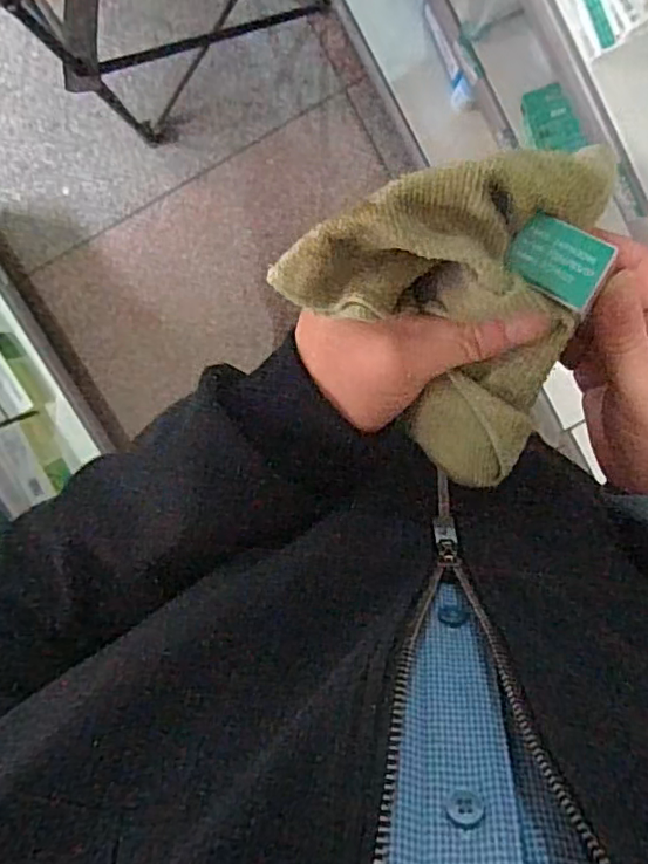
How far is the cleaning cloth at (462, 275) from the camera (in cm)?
25.9
